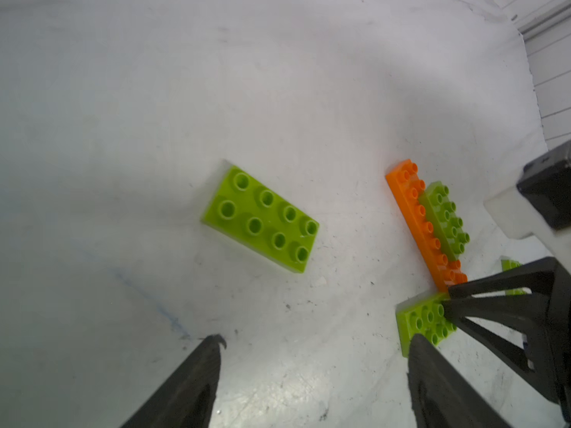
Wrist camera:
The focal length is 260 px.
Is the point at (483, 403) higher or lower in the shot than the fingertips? In the shot, the point at (483, 403) appears lower than the fingertips.
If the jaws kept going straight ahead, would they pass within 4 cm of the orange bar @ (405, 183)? no
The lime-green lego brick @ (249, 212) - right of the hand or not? no
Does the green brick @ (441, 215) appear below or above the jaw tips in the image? In the image, the green brick @ (441, 215) is above the jaw tips.
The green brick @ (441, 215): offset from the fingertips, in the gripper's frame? The hand-frame displacement from the fingertips to the green brick @ (441, 215) is 12.4 cm right, 2.9 cm down and 13.5 cm forward.
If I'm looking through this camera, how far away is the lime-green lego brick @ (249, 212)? The camera is 13.8 cm from the lime-green lego brick @ (249, 212).
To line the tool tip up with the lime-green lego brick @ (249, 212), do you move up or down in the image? Up in the wrist-cam view.
